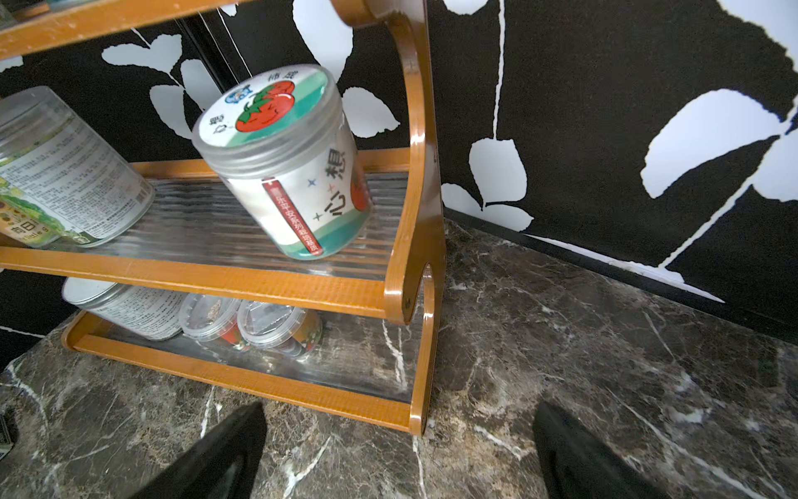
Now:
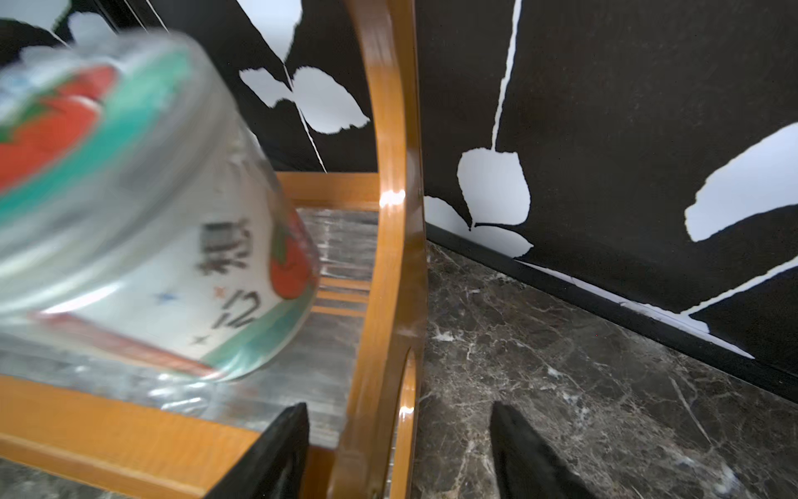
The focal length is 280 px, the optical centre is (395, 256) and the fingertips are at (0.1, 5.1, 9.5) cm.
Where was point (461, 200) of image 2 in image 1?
[473, 183]
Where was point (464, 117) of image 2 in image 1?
[471, 115]
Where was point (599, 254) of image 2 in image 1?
[586, 219]
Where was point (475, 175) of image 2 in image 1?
[483, 161]
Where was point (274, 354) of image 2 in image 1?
[345, 247]
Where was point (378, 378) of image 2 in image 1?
[408, 238]
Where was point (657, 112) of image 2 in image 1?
[605, 99]
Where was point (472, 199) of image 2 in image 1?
[482, 182]
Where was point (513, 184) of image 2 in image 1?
[512, 165]
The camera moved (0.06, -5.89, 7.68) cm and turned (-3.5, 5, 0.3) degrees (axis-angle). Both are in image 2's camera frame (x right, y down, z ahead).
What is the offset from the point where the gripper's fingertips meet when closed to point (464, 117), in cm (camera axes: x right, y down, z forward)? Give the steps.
Same point in image 1: (471, 115)
Lens distortion: small, but non-square pixels can throw off triangulation
Depth ≈ 23.2 cm
Right of the camera ≈ 5.7 cm
Down from the camera ≈ -10.8 cm
Offset = (right, down, depth) − fingertips = (5.7, -10.8, 23.2) − (0.1, 5.1, 9.5) = (5.6, -15.9, 13.7) cm
Between the fingers? no
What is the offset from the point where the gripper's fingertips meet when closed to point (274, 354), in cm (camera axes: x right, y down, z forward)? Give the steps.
Same point in image 1: (345, 247)
Lens distortion: small
With the camera's turn undone = (345, 247) rotated by (3.5, -5, -0.3) degrees = (319, 230)
Parallax in y = 230 − 354 = -124 px
Pixels from centre = 230 − 256 = -26 px
Depth = (focal length × move down − pixels from centre × move ahead) / parallax = (280 × (-5.89) − (-26) × 7.68) / (-124) = (-1649.2 − (-199.68)) / (-124) = -1449.52 / (-124) = 11.7 cm
Right of the camera ≈ -5.0 cm
Down from the camera ≈ 3.8 cm
Offset = (right, down, depth) − fingertips = (-5.0, 3.8, 11.7) − (0.1, 5.1, 9.5) = (-5.1, -1.3, 2.2) cm
Between the fingers? no
